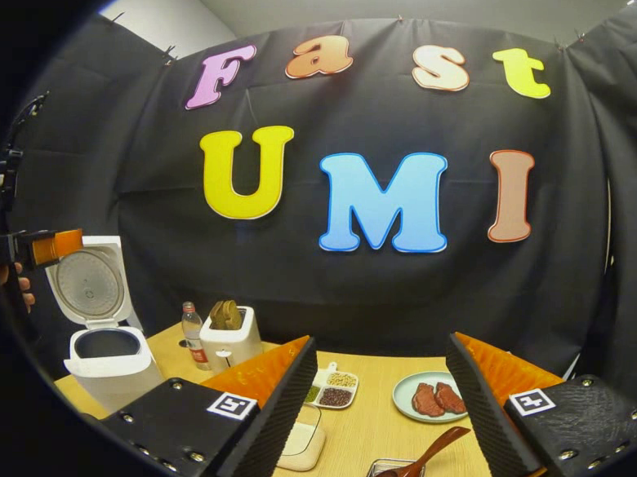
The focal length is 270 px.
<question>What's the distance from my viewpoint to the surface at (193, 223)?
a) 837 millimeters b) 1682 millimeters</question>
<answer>a</answer>
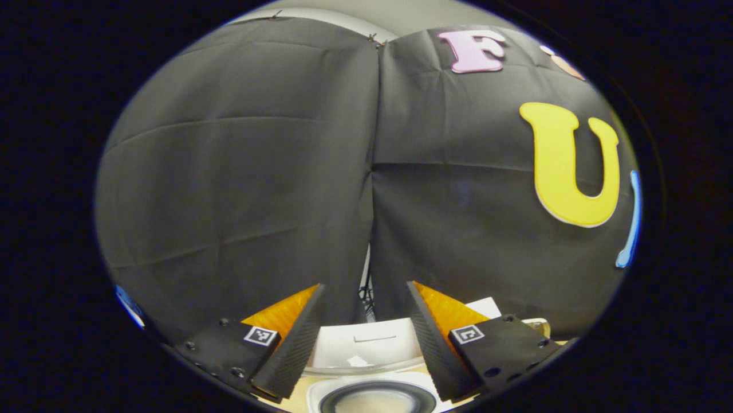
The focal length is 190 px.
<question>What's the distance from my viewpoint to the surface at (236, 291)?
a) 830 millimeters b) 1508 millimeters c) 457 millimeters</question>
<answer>c</answer>
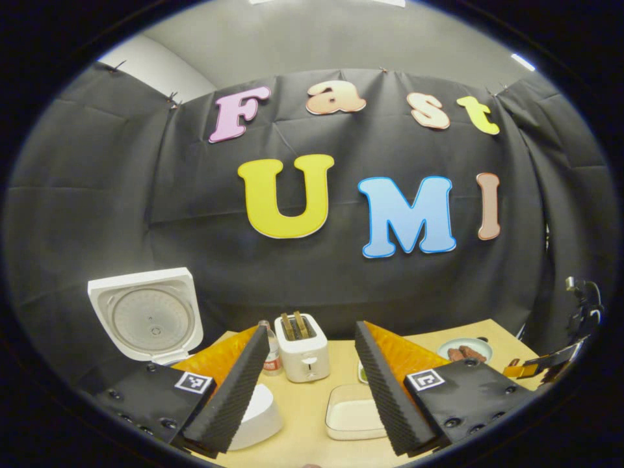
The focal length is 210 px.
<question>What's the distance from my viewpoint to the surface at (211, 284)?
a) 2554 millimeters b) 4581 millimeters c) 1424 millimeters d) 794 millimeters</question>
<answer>d</answer>
